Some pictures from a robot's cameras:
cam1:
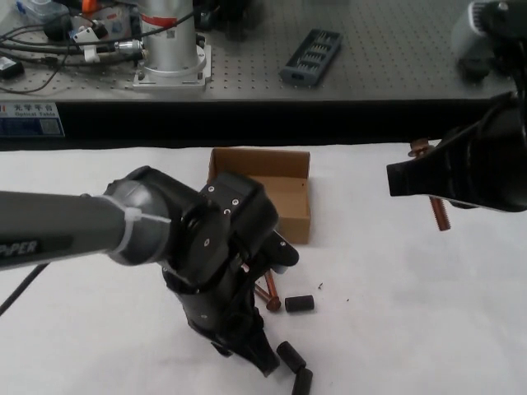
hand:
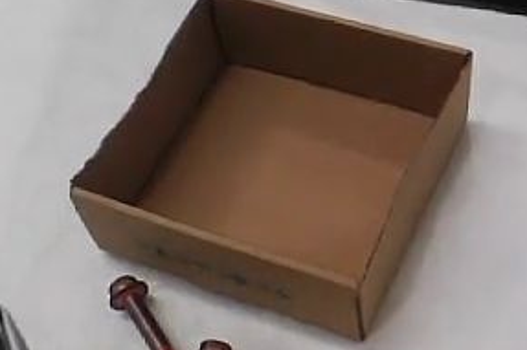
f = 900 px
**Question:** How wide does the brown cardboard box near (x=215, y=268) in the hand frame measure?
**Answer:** Approximately 156mm.

